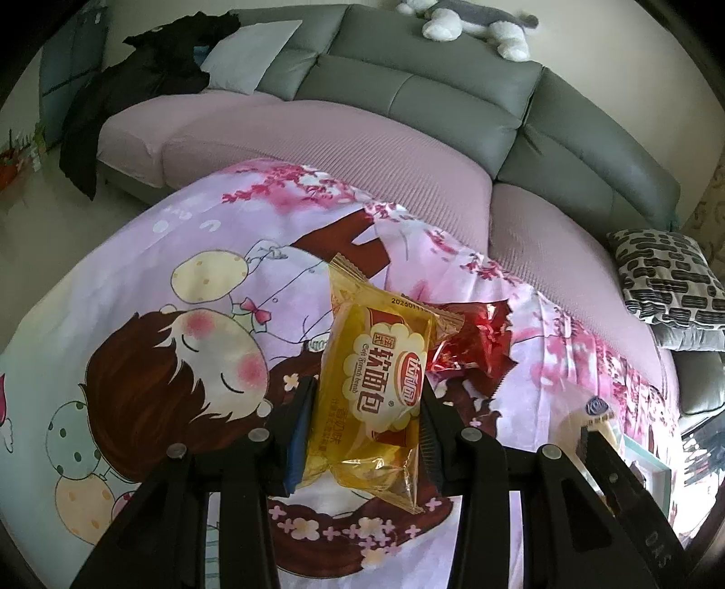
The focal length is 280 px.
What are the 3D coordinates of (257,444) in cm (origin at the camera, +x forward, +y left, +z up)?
(7.1, 3.1, -3.9)

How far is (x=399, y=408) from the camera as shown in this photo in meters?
0.096

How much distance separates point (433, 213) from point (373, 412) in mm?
386

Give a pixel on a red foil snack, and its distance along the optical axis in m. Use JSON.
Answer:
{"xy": [471, 345], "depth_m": 0.189}

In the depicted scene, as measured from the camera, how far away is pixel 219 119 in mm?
505

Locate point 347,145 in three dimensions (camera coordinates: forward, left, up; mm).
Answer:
(486, 27, 332)

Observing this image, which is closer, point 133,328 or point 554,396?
point 133,328

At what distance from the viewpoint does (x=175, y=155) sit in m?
0.471

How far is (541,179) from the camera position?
2.240ft

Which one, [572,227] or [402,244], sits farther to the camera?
[572,227]

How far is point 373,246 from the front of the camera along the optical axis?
0.285m

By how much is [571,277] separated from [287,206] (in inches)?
19.50

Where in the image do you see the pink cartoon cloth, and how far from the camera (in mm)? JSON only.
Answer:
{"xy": [181, 254], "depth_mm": 213}

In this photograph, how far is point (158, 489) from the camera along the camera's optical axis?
4.9cm

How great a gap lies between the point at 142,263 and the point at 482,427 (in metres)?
0.333

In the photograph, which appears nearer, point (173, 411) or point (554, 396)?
point (173, 411)

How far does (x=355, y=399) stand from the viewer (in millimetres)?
95

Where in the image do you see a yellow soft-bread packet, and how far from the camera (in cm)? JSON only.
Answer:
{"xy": [375, 385], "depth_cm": 9.7}

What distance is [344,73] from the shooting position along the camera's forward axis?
2.362 ft

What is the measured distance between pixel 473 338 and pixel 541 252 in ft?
1.246
